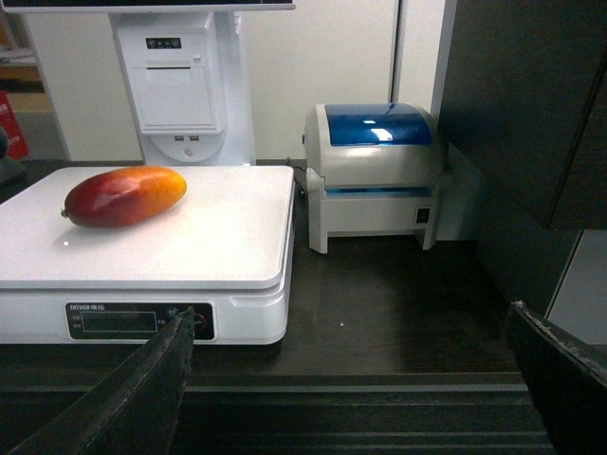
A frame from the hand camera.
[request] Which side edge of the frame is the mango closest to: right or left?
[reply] left
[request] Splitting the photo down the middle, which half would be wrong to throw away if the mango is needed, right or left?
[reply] left
